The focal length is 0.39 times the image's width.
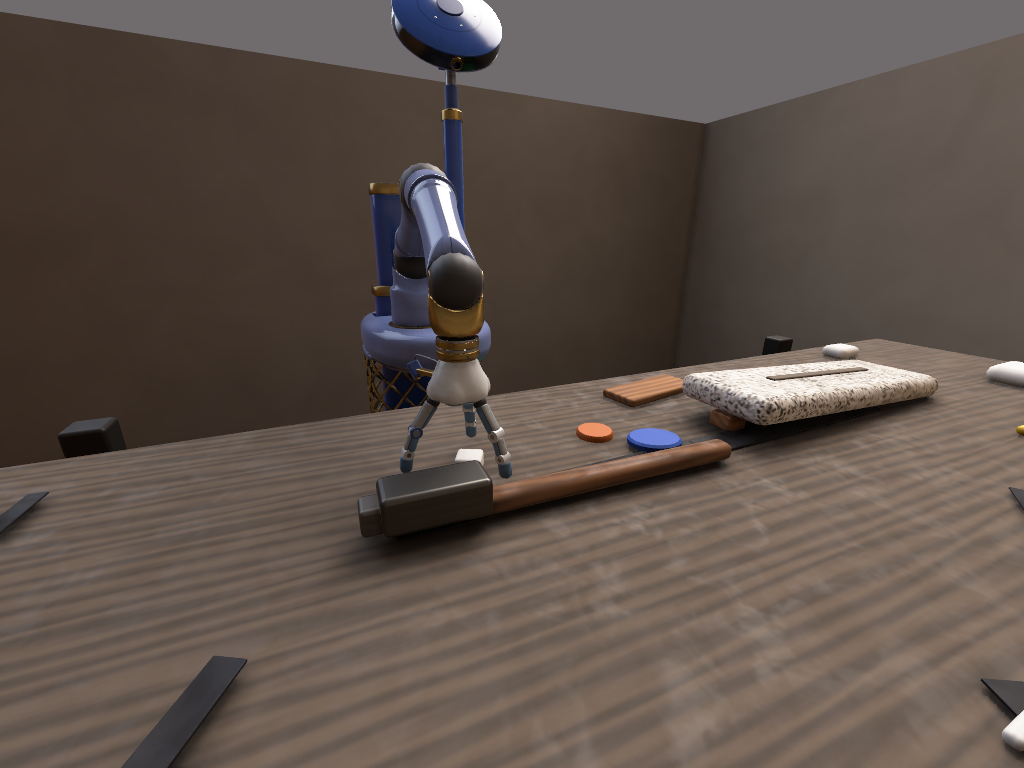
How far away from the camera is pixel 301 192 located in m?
2.268

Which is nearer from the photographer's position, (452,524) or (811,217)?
(452,524)

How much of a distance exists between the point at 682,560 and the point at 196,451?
2.461ft

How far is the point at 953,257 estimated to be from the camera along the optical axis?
2.059 metres

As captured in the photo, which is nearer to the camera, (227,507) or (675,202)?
(227,507)

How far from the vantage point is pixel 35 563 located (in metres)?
0.460

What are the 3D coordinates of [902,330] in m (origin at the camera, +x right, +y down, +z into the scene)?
(2.083, -0.285, 2.274)

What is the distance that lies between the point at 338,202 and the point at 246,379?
1.122 m

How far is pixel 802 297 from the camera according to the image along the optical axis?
2718mm

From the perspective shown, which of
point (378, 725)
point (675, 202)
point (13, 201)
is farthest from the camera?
point (675, 202)

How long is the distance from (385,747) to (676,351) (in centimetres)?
380.7

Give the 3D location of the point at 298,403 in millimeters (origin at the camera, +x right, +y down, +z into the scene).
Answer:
(-1289, 118, 2575)

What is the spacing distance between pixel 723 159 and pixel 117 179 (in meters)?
3.604

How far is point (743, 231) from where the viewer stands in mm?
3027

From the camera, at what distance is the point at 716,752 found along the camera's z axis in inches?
11.61

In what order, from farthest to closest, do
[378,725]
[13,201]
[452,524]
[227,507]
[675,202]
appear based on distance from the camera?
[675,202], [13,201], [227,507], [452,524], [378,725]

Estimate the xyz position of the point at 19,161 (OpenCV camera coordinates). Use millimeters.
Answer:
(-2099, -948, 1818)

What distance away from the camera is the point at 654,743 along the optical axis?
0.984ft

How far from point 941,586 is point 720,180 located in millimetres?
3378

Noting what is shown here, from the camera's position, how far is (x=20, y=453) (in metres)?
2.103

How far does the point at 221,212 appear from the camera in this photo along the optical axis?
215.2 cm

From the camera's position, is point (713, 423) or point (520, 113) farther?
point (520, 113)

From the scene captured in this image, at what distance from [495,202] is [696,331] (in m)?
1.951
